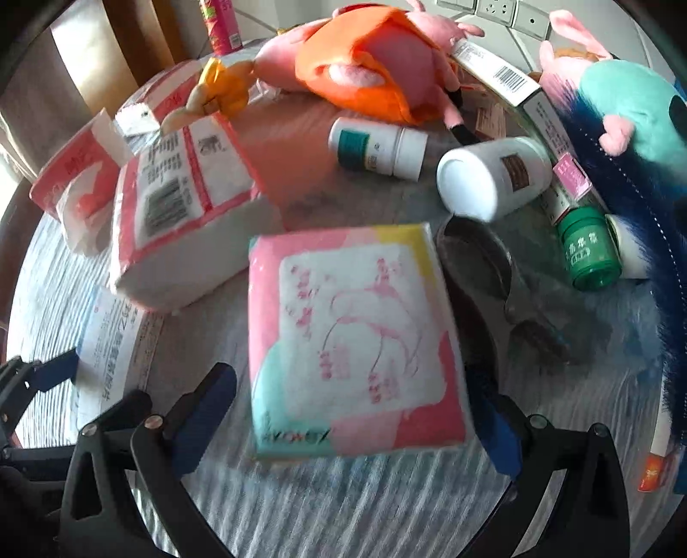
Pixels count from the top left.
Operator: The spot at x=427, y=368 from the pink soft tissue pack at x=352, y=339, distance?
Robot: around 2.7 centimeters
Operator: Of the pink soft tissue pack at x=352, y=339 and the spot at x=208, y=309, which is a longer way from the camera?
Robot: the spot at x=208, y=309
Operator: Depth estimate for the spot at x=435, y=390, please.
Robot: around 7.9 centimeters
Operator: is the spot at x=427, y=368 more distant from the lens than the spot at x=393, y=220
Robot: no
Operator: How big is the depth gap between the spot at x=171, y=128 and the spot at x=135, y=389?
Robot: around 5.8 centimeters
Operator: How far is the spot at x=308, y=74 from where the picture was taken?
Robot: around 14.5 centimeters
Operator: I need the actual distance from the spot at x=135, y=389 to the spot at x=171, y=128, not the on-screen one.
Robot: around 21.2 centimeters
